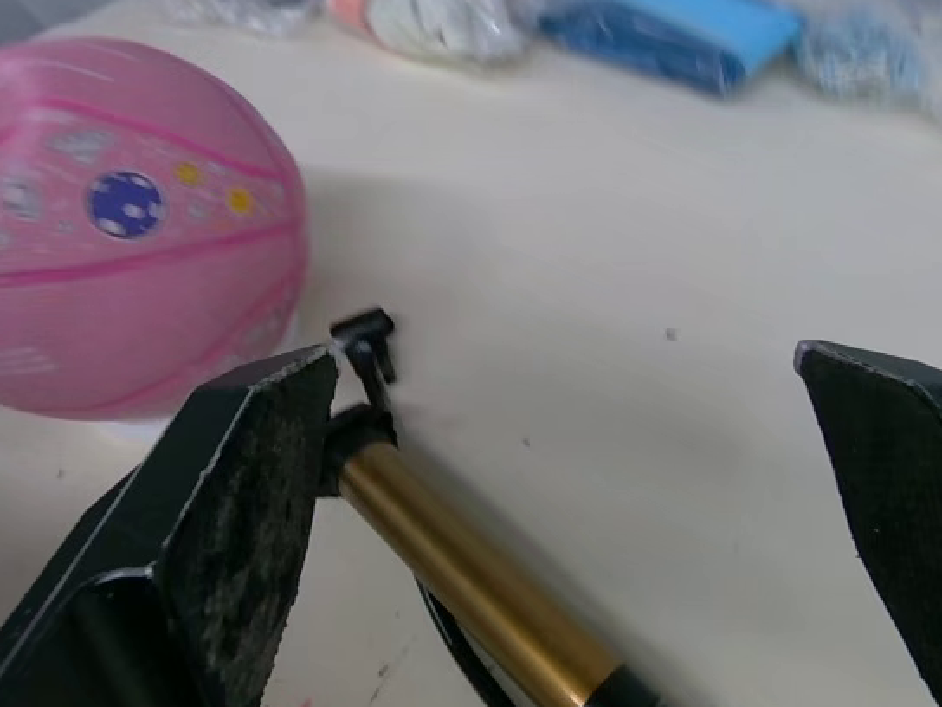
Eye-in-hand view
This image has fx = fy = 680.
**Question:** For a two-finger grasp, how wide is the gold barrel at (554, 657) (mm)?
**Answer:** about 28 millimetres

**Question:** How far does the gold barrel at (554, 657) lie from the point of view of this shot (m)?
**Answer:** about 0.220 metres

